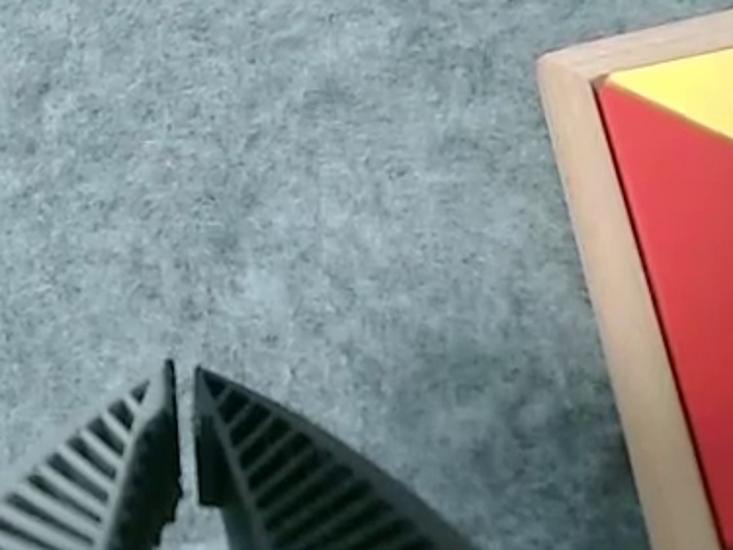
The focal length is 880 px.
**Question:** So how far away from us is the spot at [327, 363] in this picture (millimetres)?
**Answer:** 186

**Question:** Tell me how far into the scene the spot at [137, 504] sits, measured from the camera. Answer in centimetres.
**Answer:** 10.0

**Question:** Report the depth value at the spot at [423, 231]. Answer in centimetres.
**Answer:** 19.1

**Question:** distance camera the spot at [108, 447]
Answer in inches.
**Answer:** 4.3

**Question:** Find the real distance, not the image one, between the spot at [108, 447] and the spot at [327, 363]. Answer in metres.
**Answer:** 0.081

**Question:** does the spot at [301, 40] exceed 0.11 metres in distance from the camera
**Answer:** Yes.

